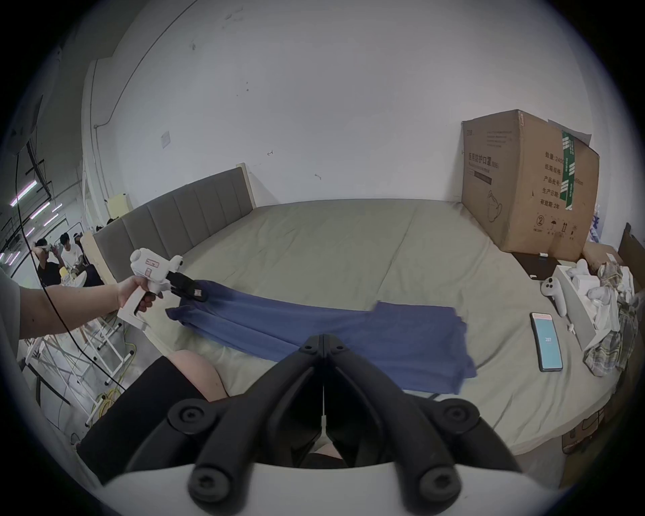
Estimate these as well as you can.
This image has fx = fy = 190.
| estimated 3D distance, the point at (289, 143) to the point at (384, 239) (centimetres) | 96.2 |
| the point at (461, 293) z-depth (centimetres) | 38.5 |
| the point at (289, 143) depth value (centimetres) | 113.1 |
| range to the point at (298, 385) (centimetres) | 6.5 |
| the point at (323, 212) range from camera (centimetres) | 102.3 |
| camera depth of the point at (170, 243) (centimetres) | 81.8 |
